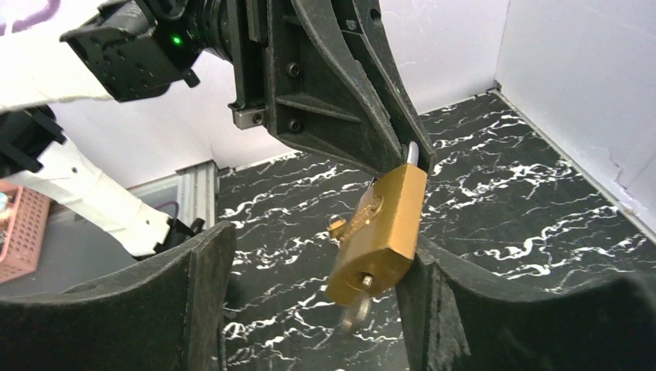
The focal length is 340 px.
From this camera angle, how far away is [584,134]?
630 mm

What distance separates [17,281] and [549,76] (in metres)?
1.189

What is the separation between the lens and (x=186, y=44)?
23.7 cm

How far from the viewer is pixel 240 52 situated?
0.169 m

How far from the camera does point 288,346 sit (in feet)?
1.714

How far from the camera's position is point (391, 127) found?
14.9cm

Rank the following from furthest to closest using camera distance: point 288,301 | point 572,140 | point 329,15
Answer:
1. point 572,140
2. point 288,301
3. point 329,15

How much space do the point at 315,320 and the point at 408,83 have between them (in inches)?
22.56

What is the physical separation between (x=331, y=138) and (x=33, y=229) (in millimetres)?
898

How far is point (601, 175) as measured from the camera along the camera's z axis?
607 mm

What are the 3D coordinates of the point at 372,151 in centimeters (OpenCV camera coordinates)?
(2.0, -1.7, 15.6)

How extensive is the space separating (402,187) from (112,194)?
0.475 m

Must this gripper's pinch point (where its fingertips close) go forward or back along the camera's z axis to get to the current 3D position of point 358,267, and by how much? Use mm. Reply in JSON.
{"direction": "back", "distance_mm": 42}

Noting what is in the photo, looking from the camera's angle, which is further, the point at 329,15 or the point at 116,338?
the point at 329,15

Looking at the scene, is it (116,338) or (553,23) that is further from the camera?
(553,23)

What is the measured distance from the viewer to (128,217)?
0.481 m

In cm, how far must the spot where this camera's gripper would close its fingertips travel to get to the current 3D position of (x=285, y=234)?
52.1

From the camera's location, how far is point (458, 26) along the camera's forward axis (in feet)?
2.368

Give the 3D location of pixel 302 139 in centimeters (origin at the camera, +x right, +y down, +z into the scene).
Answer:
(-1.5, -2.7, 18.4)

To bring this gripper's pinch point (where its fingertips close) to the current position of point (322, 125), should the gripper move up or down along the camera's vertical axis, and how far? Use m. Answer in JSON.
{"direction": "up", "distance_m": 0.051}

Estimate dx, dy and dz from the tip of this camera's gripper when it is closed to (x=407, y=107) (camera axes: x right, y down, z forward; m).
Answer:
(0.044, -0.055, 0.005)

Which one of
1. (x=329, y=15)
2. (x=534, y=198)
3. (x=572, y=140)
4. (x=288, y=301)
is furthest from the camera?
(x=572, y=140)

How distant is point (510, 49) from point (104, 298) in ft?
2.947

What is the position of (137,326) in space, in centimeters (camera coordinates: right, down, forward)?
(-4.2, 3.0, 7.3)

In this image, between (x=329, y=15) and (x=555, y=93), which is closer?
(x=329, y=15)

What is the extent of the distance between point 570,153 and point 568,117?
0.230 ft

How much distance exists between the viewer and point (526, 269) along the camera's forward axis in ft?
1.740
